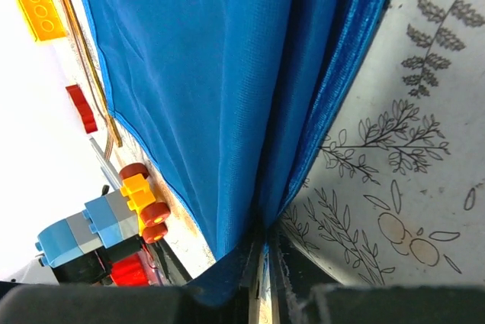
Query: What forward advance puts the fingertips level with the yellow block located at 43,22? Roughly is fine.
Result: 32 centimeters.
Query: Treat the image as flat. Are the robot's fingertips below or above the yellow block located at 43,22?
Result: Below.
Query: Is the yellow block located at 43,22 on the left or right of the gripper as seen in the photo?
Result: Left.
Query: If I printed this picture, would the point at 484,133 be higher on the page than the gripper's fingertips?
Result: Yes.
